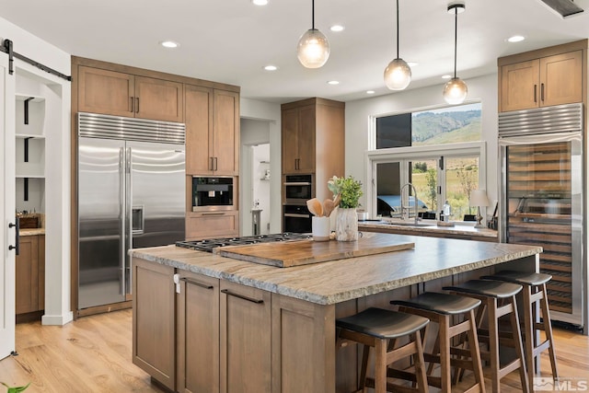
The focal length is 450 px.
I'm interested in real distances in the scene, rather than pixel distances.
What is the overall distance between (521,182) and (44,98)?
15.8ft

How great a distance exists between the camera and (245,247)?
2.81m

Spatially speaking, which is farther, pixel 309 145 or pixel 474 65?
pixel 309 145

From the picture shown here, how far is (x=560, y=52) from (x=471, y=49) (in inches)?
31.0

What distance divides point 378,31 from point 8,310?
373 centimetres

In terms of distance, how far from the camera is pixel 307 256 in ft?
7.97

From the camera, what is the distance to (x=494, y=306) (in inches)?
102

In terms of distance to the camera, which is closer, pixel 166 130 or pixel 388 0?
pixel 388 0

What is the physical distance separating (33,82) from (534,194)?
510 centimetres

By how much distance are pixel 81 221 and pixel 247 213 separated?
14.8ft

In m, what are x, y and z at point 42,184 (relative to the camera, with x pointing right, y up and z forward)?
(-2.79, 0.13, 4.99)

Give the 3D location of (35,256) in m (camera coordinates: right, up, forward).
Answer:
(-2.59, -0.60, 4.50)

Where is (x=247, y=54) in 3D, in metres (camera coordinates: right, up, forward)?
(-0.47, 1.41, 4.47)

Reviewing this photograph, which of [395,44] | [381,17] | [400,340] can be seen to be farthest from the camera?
[395,44]

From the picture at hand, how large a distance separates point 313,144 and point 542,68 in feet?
10.1

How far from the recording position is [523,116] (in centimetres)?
437

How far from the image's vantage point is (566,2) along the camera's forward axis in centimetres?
325

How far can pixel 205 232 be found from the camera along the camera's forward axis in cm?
564

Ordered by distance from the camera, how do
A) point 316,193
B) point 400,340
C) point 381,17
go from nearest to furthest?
1. point 400,340
2. point 381,17
3. point 316,193

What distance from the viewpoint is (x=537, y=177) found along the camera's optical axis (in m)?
4.27

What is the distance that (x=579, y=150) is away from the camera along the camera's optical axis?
13.2 feet

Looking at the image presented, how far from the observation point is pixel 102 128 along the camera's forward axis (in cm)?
465

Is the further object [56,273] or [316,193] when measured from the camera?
[316,193]
